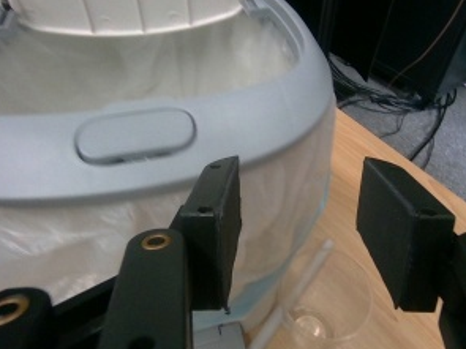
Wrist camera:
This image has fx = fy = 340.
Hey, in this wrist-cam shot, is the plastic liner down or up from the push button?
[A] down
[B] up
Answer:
A
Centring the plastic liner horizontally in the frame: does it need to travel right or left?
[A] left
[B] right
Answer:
B
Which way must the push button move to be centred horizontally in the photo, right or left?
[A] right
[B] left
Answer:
A
